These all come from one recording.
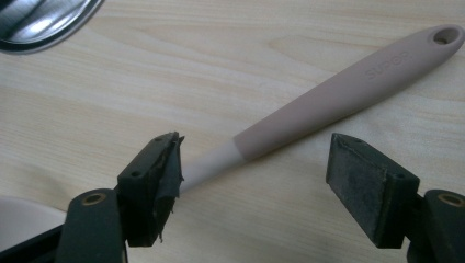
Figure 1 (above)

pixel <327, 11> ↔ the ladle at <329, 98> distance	0.064 m
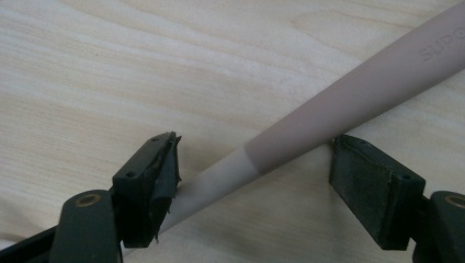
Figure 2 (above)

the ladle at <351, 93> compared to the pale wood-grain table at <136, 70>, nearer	the ladle
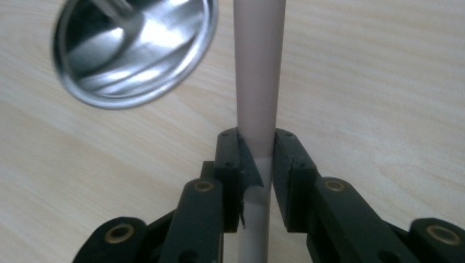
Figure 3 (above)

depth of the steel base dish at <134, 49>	0.184 m
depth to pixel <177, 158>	0.165 m
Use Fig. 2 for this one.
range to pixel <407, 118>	0.107 m
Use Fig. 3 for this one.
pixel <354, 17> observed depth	0.163 m
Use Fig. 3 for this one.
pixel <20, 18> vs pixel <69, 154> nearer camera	pixel <69, 154>
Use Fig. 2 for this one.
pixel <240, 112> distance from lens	0.118 m
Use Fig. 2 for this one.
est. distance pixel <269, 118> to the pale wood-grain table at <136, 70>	0.074 m
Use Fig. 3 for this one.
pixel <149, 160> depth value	0.168 m
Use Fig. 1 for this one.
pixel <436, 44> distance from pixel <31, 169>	0.261 m
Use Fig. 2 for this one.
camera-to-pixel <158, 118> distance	0.124 m
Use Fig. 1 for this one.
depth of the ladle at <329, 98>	0.125 m
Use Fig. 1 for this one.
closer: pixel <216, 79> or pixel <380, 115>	pixel <380, 115>
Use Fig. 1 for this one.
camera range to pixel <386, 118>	0.130 m
